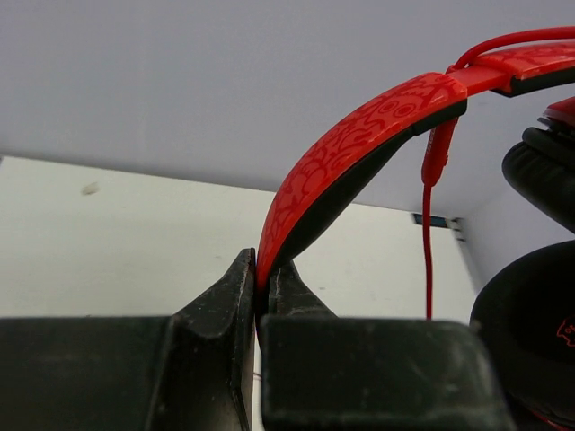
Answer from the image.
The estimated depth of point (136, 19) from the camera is 44.9 centimeters.
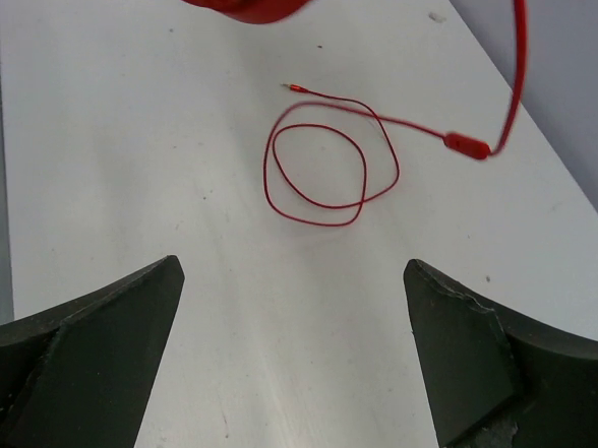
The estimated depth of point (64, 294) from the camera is 37.8 centimeters.
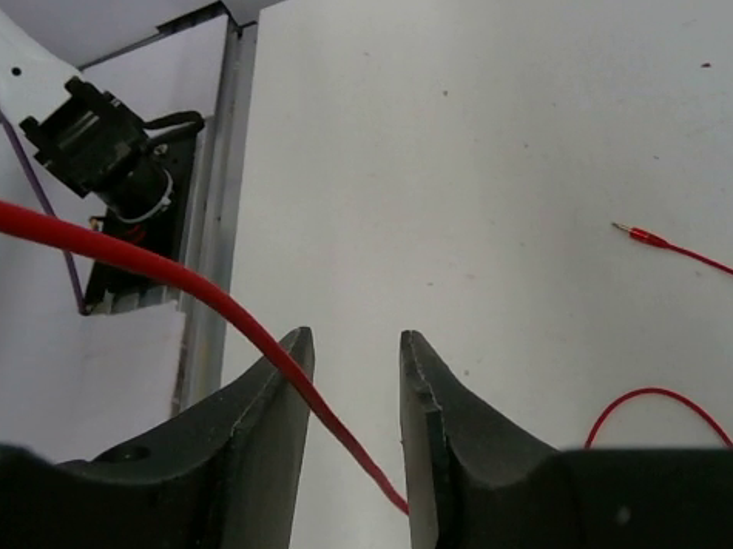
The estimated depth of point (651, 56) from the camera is 48.6 centimeters.
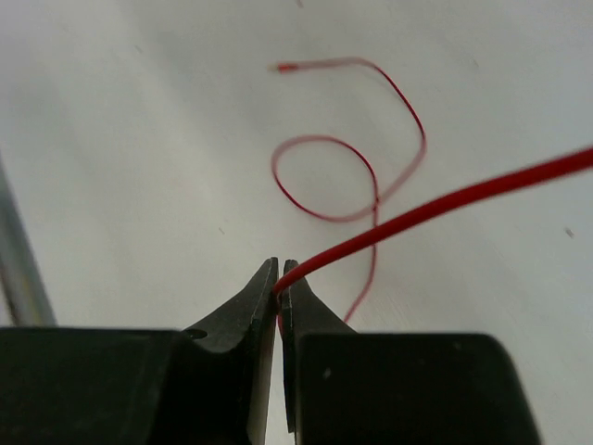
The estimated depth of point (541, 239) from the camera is 34.1 centimeters.
